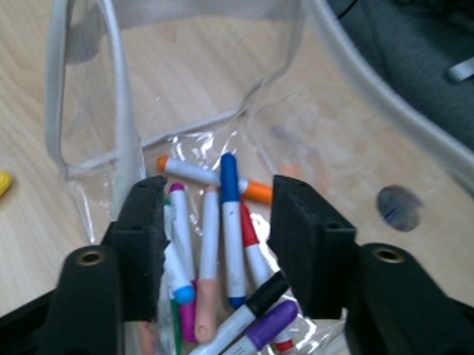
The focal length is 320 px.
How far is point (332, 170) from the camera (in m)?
0.342
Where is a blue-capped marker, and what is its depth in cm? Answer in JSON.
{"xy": [229, 192], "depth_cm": 28.9}
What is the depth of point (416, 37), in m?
1.408
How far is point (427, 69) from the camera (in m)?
1.341
